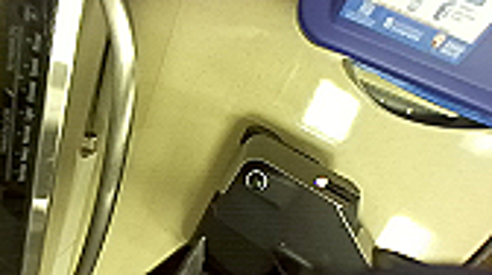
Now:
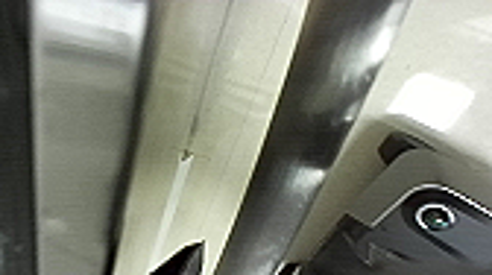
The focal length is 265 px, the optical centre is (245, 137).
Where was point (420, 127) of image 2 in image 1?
[272, 120]
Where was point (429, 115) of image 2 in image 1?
[276, 112]
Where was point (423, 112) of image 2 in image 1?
[272, 110]
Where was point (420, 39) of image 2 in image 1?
[264, 55]
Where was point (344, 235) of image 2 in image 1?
[211, 205]
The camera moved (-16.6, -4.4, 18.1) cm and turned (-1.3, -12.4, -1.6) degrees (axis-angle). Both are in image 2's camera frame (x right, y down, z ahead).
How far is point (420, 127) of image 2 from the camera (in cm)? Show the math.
In image 1: (272, 120)
Lens distortion: small
With the camera's turn undone = (272, 120) rotated by (1.3, 12.4, 1.6) degrees = (333, 115)
Parallax in x = 333 - 420 = -87 px
Pixels from centre = 333 - 245 = 88 px
Depth = (focal length * move right - pixels from centre * move ahead) / parallax = (265 * (-16.6) - 88 * 18.1) / (-87) = (-4399 - 1592.8) / (-87) = -5991.8 / (-87) = 68.9 cm
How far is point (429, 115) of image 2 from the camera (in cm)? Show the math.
In image 1: (276, 112)
Lens distortion: small
With the camera's turn undone = (276, 112) rotated by (1.3, 12.4, 1.6) degrees = (338, 106)
Parallax in x = 338 - 429 = -91 px
Pixels from centre = 338 - 245 = 93 px
Depth = (focal length * move right - pixels from centre * move ahead) / parallax = (265 * (-16.6) - 93 * 18.1) / (-91) = (-4399 - 1683.3) / (-91) = -6082.3 / (-91) = 66.8 cm
